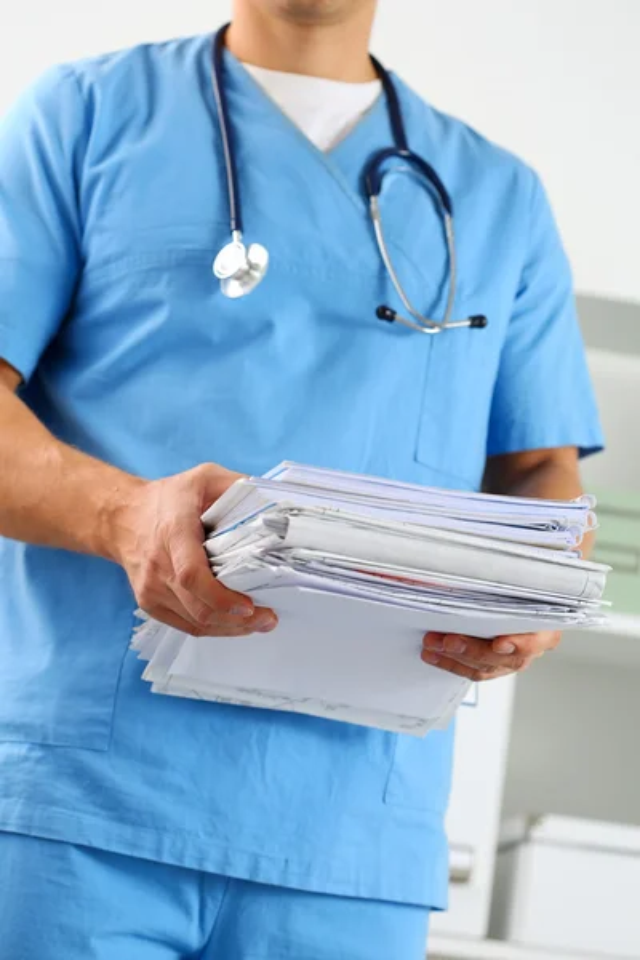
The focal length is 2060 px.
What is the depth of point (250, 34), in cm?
185.3
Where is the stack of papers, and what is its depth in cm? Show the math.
Pixel: (373, 594)
Endpoints: (133, 642), (607, 568)
Size in pixels = √((607 - 133)² + (642 - 568)²) = 480 px
Actual size ≈ 31.4 cm
Distance = focal length × actual size / size in pixels = 2060 × 31.4 / 480 = 134.8 cm
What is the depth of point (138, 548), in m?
1.437
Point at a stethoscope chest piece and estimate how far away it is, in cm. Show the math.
Pixel: (240, 268)
Endpoints: (223, 292), (260, 244)
Size in pixels = √((260 - 223)² + (292 - 244)²) = 61 px
Actual size ≈ 4.9 cm
Distance = focal length × actual size / size in pixels = 2060 × 4.9 / 61 = 165.5 cm
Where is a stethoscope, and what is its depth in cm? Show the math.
Pixel: (255, 255)
Endpoints: (223, 149), (485, 319)
Size in pixels = √((485 - 223)² + (319 - 149)²) = 312 px
Actual size ≈ 25.5 cm
Distance = focal length × actual size / size in pixels = 2060 × 25.5 / 312 = 168.4 cm
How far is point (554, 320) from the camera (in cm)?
188.2
